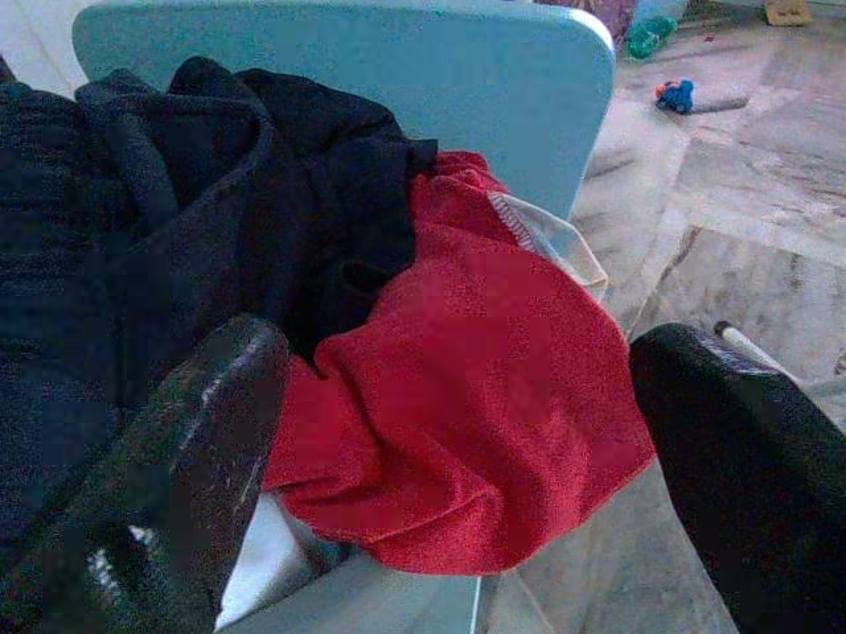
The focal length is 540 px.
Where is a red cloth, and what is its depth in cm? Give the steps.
Location: (463, 428)
Edge pixels: (304, 521), (574, 283)
Apparent size = √((574 - 304)² + (521 - 283)²) = 360 px
True size ≈ 11.4 cm
Distance = focal length × true size / apparent size = 540 × 11.4 / 360 = 17.1 cm
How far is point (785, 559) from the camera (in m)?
0.063
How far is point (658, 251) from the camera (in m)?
1.056
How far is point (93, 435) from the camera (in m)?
0.137
